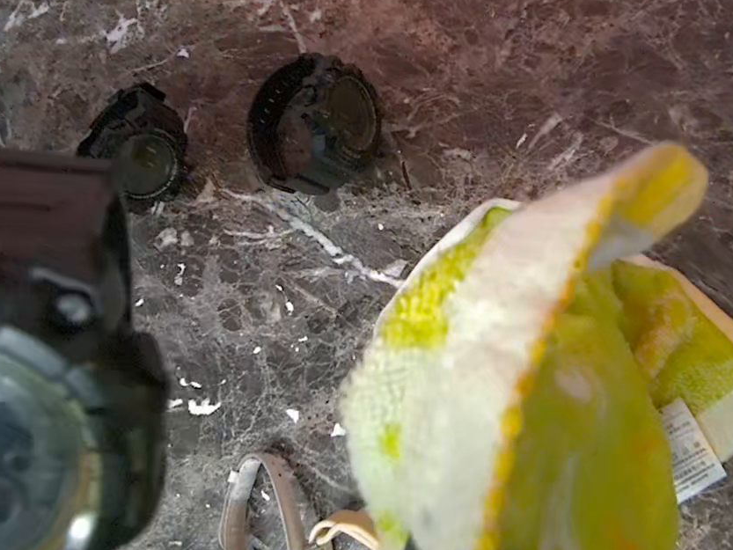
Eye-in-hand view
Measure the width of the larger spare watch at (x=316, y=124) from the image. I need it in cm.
7.9

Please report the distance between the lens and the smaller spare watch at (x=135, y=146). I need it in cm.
34.6

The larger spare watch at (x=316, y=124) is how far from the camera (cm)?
30.2

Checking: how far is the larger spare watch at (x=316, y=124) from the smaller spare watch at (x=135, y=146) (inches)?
4.9

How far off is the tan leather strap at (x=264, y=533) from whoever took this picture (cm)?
30.4

